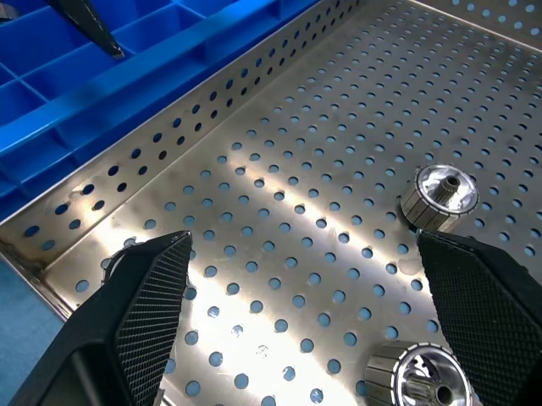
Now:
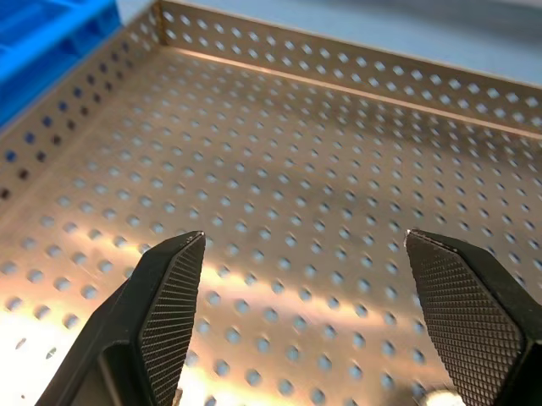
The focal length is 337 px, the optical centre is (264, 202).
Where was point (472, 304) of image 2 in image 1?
on the gripper
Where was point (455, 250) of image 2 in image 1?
on the gripper
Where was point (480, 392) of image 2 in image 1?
on the gripper
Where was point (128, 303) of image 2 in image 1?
on the gripper
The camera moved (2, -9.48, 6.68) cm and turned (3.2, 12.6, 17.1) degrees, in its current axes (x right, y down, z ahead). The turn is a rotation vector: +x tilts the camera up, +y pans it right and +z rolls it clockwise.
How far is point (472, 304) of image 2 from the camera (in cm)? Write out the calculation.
In image 1: it moves with the camera, so can't triangulate
Estimated depth ≈ 7.1 cm
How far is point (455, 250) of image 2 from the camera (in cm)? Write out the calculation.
In image 1: it moves with the camera, so can't triangulate
Estimated depth ≈ 7.9 cm
